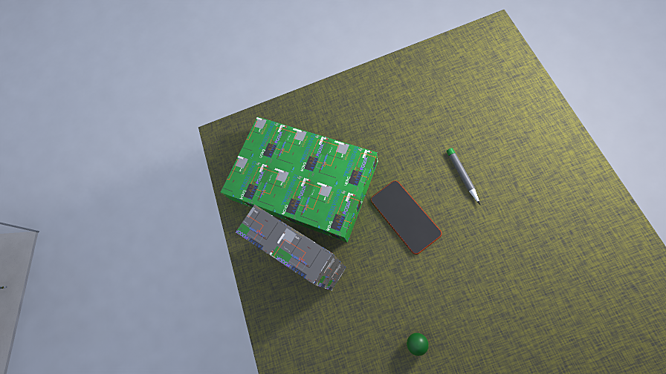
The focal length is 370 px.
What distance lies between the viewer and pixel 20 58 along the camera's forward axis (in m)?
2.172

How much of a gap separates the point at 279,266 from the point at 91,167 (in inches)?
61.46

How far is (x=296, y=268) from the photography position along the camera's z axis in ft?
1.903

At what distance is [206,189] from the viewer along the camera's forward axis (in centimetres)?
173.0

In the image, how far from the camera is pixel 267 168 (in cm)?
80.3

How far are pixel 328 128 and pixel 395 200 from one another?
0.238 meters

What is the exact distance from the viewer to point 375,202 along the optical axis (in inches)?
31.28

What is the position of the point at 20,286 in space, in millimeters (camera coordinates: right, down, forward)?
(-1434, 459, 1693)

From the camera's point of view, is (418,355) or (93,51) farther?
(93,51)

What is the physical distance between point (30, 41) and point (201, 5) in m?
1.072

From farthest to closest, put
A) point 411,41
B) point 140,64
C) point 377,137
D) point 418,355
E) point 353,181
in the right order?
point 140,64
point 411,41
point 377,137
point 353,181
point 418,355

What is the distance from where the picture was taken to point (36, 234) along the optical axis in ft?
5.814

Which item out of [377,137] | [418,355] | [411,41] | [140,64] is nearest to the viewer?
[418,355]

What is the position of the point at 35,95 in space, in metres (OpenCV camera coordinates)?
(-1.666, -0.514, 2.066)

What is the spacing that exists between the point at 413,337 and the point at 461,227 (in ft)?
0.788

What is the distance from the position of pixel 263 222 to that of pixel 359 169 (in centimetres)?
25.4

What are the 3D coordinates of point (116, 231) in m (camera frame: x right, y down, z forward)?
(-1.014, 0.207, 1.728)

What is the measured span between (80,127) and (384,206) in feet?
6.191

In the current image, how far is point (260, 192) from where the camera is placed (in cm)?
78.8

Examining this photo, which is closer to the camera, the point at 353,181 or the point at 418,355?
the point at 418,355

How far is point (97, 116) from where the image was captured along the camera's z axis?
6.424 ft

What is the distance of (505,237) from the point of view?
74.3 cm
